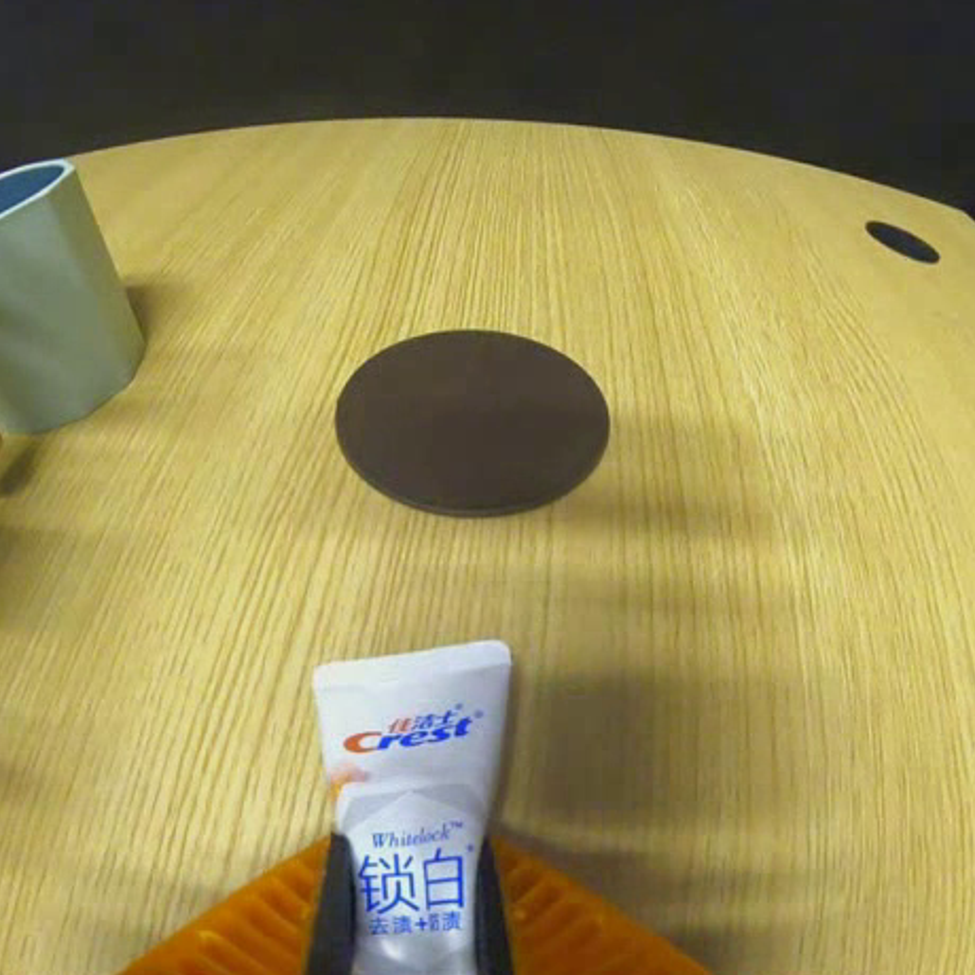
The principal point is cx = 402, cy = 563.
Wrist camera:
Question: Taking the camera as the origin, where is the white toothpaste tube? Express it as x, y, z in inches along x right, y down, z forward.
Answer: [0.0, 2.1, 5.5]

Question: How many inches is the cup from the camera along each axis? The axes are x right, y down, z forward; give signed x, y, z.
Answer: [-4.8, -3.8, 6.9]

